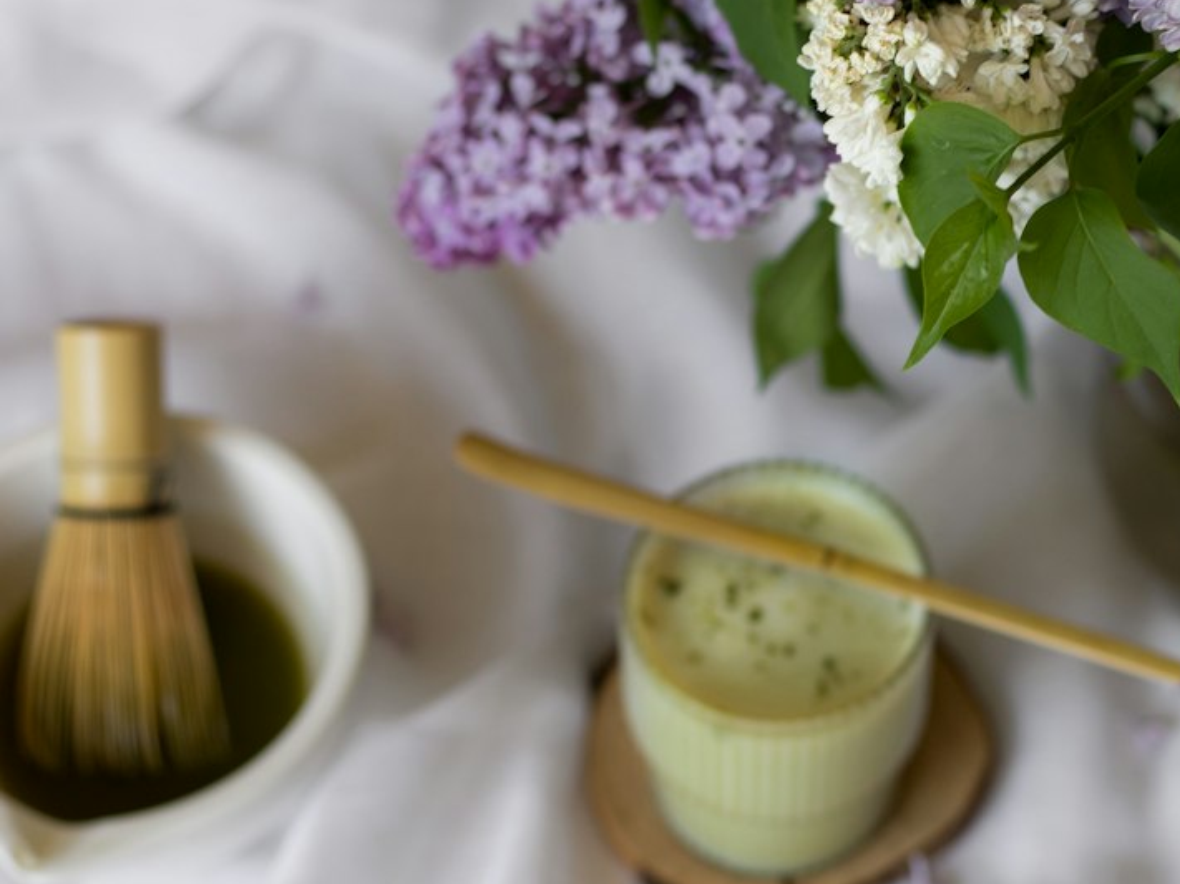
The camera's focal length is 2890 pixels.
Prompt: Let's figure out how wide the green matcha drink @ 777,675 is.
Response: 7.4 centimetres

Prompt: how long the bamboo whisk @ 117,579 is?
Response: 10.8 centimetres

